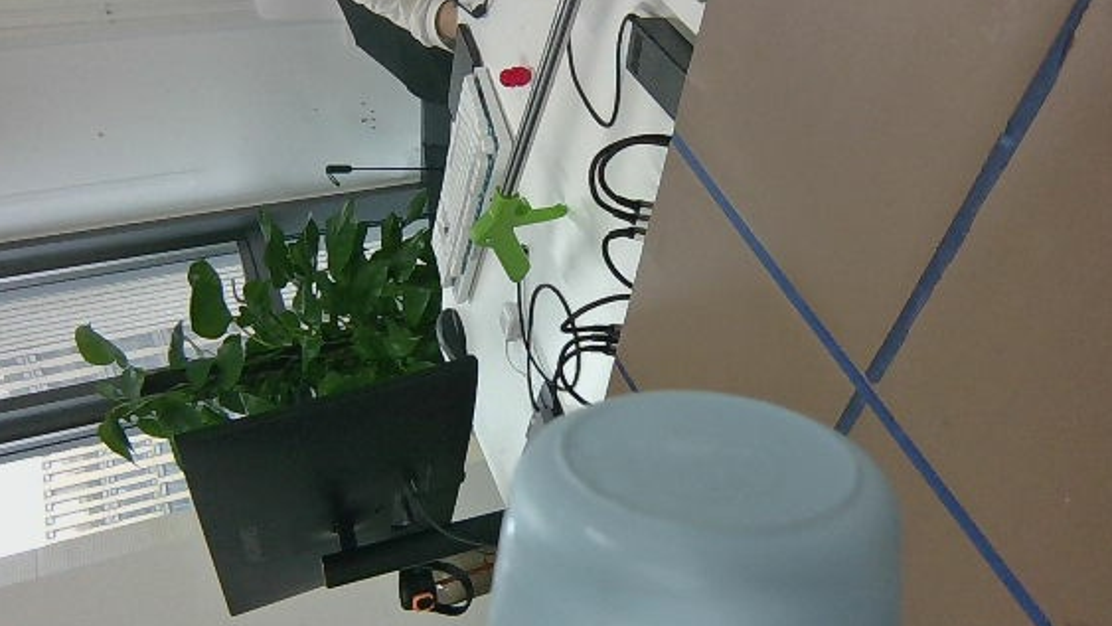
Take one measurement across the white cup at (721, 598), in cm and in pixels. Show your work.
Actual span ≈ 6.3 cm
Edge pixels: (492, 598), (897, 598)
Span in the image = 897 - 492 = 405 px
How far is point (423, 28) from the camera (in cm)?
161.3
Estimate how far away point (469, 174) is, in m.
1.239
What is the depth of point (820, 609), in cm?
12.9
